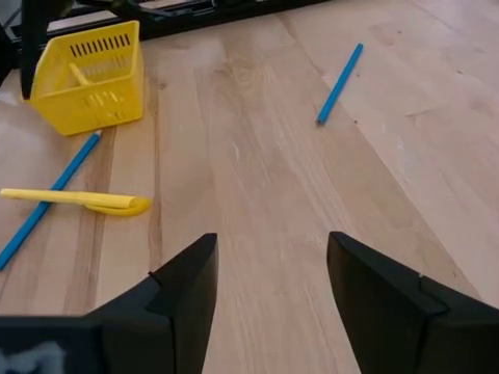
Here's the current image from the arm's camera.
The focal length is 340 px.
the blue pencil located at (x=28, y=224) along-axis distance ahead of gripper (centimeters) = 15.2
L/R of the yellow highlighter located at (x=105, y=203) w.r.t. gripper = left
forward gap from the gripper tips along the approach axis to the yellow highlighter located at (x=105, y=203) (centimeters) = 14.9
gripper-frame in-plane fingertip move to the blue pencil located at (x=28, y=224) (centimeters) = left 18.6, down 7.0
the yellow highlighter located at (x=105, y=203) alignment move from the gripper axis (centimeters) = left 11.8, down 4.9
